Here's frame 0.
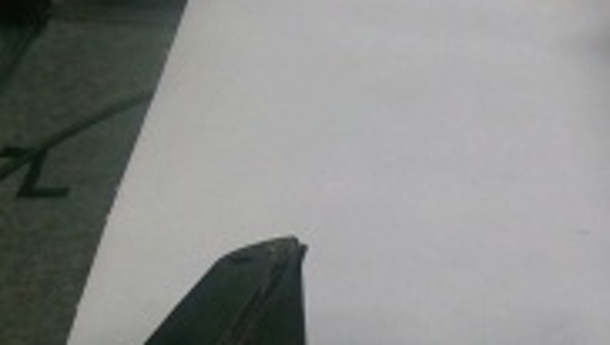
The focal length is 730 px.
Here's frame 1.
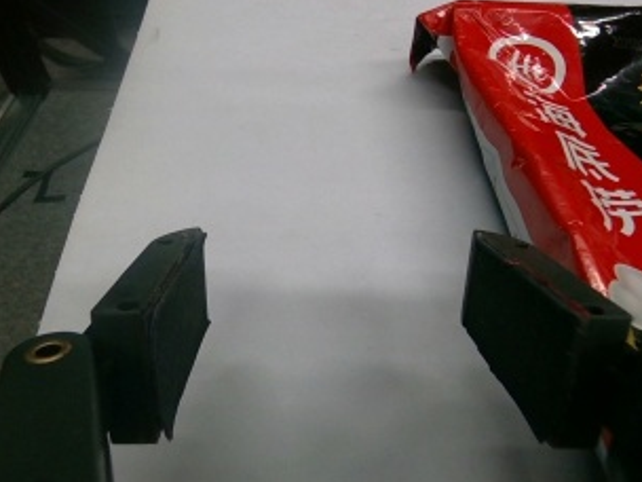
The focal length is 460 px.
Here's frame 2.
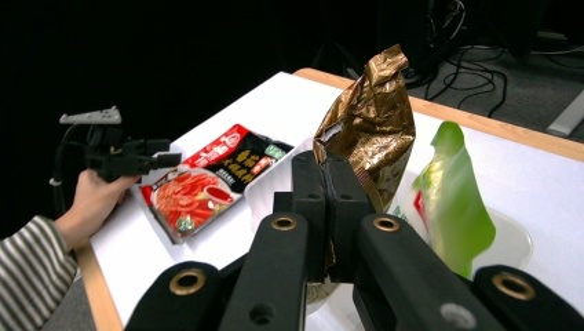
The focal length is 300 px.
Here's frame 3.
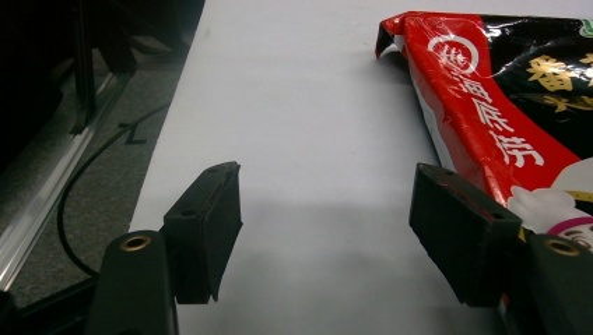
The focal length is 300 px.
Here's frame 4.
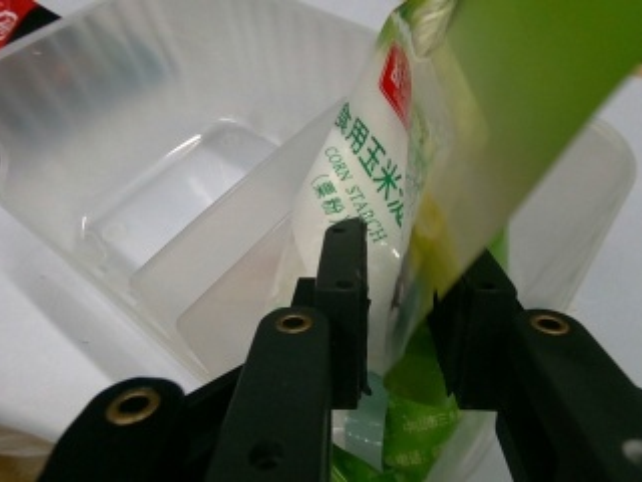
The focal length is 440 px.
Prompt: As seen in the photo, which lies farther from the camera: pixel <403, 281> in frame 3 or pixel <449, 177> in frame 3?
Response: Pixel <403, 281> in frame 3

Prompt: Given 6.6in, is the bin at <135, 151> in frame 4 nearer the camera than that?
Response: No

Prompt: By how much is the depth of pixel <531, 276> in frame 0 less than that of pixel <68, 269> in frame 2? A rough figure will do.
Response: 11in

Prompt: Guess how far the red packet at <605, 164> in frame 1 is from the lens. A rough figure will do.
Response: Roughly 5in

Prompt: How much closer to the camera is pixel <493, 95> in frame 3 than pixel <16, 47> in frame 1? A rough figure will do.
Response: 36in

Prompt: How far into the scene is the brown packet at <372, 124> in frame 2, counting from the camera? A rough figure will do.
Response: Roughly 5in

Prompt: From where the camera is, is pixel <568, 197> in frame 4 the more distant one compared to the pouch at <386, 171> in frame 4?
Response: Yes

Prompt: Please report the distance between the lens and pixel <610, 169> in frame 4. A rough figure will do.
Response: Roughly 5in

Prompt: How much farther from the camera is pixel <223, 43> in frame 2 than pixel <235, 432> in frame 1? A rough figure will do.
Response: 43in

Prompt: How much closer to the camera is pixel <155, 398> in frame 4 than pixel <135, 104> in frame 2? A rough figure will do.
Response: 39in

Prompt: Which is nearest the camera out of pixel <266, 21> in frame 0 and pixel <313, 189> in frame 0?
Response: Pixel <313, 189> in frame 0

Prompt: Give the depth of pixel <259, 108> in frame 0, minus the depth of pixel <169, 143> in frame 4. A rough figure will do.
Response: -4in

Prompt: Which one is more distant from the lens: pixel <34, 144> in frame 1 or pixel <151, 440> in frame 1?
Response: Pixel <34, 144> in frame 1

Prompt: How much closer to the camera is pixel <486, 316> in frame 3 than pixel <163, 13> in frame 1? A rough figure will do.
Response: 5in

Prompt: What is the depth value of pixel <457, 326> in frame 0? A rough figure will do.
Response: Roughly 5in

